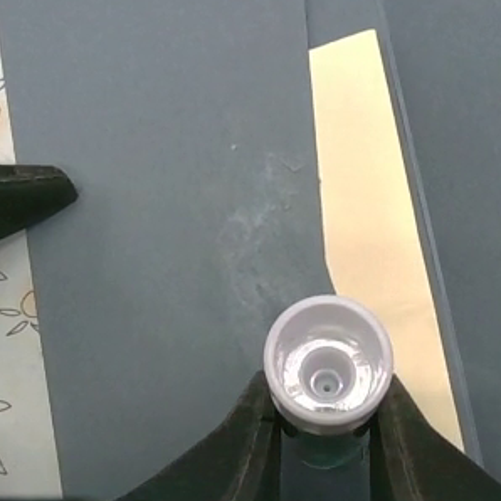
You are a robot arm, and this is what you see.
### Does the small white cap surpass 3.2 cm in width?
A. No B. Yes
A. No

